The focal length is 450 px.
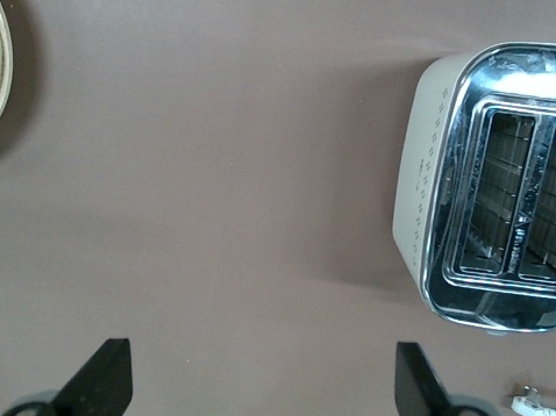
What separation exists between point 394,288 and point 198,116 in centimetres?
33.6

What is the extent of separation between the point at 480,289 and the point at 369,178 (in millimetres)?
208

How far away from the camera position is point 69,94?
56.3 centimetres

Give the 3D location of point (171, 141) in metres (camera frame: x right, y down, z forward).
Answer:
(-0.133, -0.084, 0.565)

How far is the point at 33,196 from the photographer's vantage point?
1.971 feet

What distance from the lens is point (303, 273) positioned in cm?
59.7

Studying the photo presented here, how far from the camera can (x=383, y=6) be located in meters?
0.505

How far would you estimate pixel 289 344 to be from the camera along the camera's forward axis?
626 mm

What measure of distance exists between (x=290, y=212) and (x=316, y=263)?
3.04 inches

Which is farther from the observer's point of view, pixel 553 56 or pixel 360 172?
pixel 360 172

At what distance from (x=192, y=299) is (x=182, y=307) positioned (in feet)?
0.064

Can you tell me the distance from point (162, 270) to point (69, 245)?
12.9 centimetres

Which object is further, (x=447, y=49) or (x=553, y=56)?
(x=447, y=49)

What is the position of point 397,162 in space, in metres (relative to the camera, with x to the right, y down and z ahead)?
(0.147, -0.057, 0.549)

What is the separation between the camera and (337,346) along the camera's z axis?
0.621m

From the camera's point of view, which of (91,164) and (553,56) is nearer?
(553,56)

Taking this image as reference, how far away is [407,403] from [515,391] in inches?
23.59

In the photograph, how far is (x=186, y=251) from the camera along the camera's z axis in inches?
23.70

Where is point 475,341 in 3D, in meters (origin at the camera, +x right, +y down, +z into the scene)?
(0.267, 0.180, 0.602)

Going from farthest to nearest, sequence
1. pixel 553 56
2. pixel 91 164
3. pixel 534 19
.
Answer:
pixel 91 164
pixel 534 19
pixel 553 56

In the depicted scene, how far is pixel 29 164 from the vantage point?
59.0 cm

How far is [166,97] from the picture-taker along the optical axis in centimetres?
55.2

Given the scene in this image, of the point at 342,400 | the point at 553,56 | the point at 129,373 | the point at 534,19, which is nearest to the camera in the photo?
the point at 129,373
